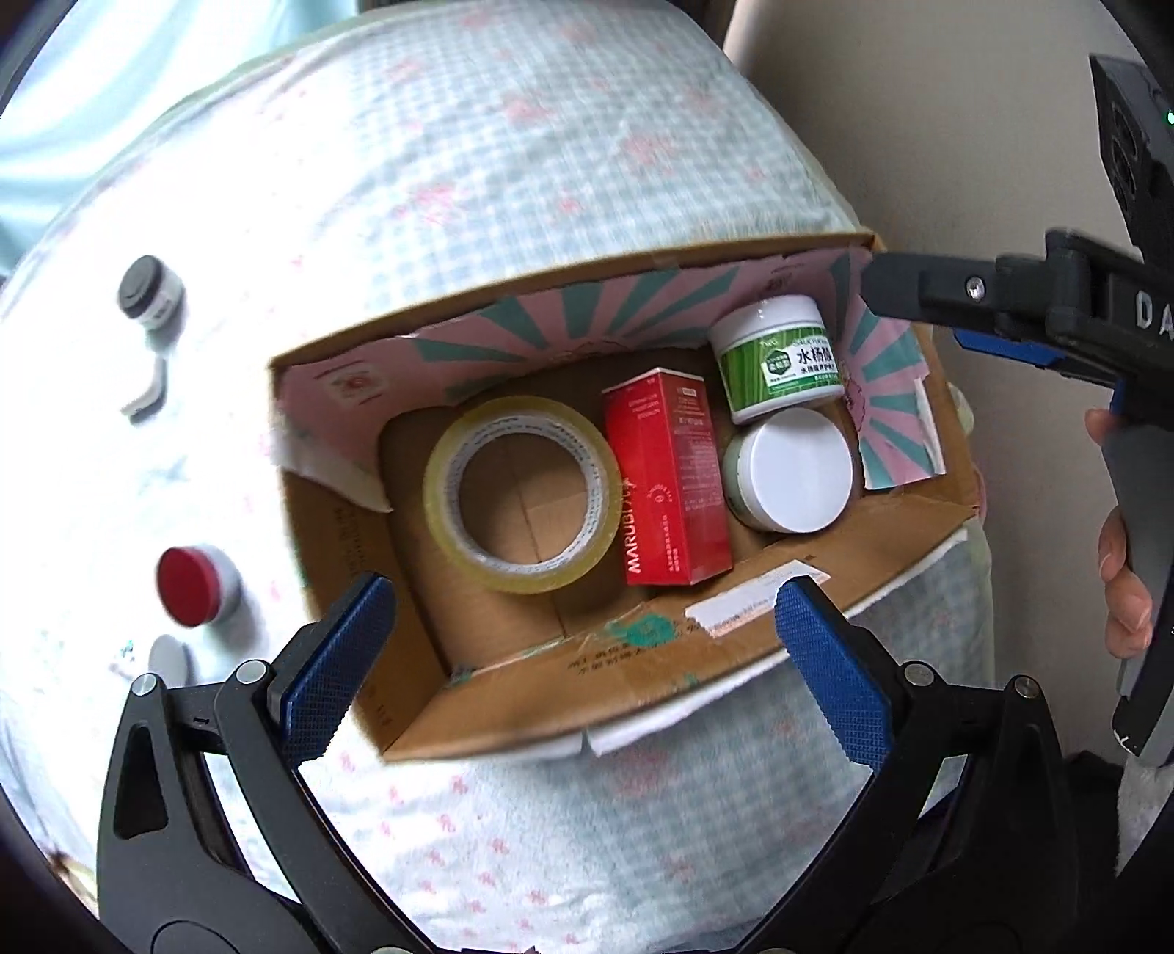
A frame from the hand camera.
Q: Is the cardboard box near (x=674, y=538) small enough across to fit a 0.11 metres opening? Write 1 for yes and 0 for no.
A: 1
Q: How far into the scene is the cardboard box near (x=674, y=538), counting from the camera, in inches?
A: Looks like 8.6 inches.
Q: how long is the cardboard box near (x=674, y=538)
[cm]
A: Roughly 11.0 centimetres.
